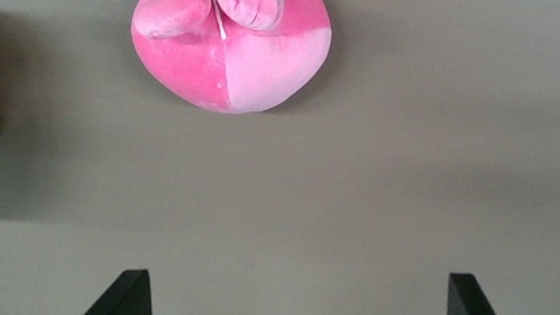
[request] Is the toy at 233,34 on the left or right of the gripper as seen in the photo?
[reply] left
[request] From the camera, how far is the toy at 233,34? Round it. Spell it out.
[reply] forty-two centimetres
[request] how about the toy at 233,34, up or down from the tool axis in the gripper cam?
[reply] up
